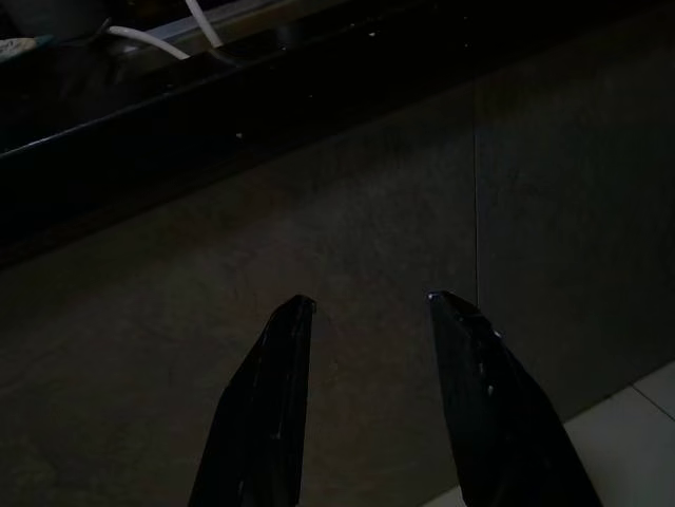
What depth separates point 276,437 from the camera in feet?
0.219

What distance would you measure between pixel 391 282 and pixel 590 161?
0.221m

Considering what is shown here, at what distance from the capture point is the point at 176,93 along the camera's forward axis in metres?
0.211

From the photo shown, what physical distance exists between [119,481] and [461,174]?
40.3cm

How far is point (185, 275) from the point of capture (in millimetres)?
294

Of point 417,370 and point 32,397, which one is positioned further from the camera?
point 417,370

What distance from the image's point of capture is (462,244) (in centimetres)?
39.1

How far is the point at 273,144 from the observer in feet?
0.819

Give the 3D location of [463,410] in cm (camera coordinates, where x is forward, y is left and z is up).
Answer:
(8.4, -2.4, -3.1)

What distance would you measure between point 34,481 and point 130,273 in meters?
0.215

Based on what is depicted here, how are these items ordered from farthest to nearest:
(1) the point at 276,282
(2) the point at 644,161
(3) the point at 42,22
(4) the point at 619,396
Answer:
(4) the point at 619,396, (3) the point at 42,22, (2) the point at 644,161, (1) the point at 276,282

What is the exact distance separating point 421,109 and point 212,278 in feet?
0.619

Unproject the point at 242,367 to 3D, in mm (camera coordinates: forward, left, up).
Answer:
(79, 18, -21)

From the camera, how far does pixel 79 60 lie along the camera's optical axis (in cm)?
43.7

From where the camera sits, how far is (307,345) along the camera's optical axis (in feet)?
0.310

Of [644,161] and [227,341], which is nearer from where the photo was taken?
[227,341]

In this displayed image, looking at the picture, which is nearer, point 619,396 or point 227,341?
point 227,341

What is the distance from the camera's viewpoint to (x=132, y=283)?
0.282 metres

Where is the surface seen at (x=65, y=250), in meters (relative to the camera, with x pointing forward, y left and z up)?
(0.253, 0.165, 0.000)

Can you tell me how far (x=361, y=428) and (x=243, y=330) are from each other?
22.8cm

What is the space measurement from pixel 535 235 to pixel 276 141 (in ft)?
0.967

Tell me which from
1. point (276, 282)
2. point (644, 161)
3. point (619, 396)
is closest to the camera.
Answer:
point (276, 282)

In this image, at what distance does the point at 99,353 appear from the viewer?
0.989 feet
